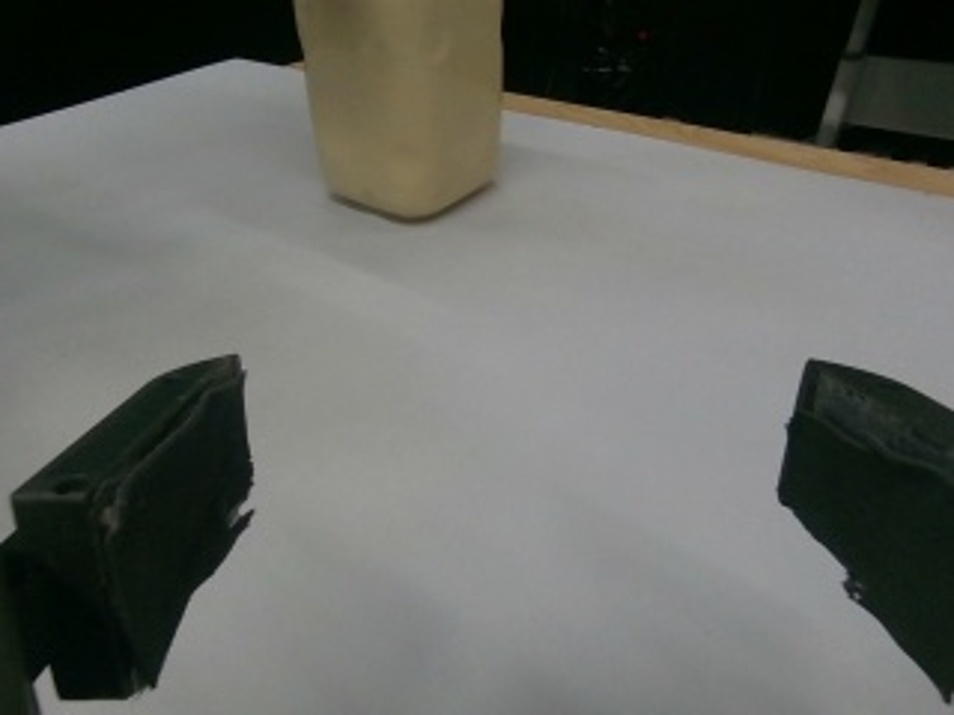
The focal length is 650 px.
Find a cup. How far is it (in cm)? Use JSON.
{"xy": [403, 102], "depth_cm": 30.0}
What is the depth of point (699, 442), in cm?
21.5
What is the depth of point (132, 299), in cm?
29.8
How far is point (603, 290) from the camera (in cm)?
28.8
